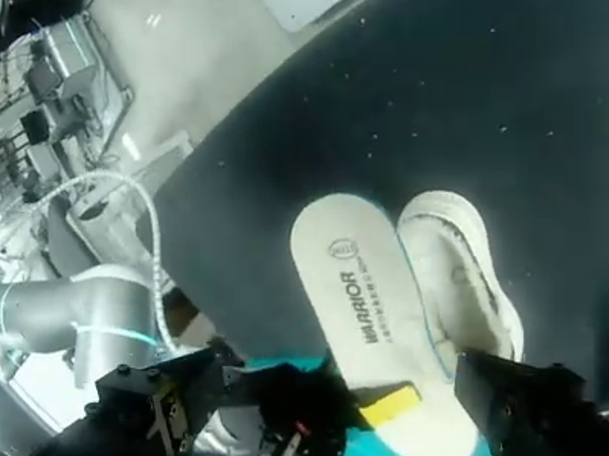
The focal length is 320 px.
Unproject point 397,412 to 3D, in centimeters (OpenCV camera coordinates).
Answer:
(6.1, 12.7, 18.8)

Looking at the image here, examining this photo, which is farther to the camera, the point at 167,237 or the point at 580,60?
the point at 167,237

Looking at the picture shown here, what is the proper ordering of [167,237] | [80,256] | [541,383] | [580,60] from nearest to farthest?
[541,383], [580,60], [167,237], [80,256]

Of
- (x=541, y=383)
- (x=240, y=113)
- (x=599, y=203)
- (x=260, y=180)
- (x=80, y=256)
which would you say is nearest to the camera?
(x=541, y=383)

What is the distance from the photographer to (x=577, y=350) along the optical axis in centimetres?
27.7

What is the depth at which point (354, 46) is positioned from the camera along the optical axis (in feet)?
0.741

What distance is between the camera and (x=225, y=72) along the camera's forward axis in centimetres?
112.6

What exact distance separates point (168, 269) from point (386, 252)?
1.888 feet

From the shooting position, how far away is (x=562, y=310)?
0.262m

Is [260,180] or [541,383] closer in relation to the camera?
[541,383]

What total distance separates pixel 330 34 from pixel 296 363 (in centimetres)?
54.1

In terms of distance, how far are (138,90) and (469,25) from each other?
168.5cm

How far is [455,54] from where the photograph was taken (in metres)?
0.192

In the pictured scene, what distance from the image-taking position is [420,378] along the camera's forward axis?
0.598ft

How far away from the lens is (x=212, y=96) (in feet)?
4.025

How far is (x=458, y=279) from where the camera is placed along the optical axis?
276 millimetres

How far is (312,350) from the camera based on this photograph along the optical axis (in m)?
0.541

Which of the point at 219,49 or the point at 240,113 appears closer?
the point at 240,113

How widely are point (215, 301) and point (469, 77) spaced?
56.1 cm

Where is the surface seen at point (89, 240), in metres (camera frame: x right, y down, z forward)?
(-0.803, 0.035, 1.004)

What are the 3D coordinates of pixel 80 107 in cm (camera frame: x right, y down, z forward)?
(-142.4, -76.0, 155.8)

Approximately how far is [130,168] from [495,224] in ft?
4.510

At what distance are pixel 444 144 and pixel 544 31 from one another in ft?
0.417
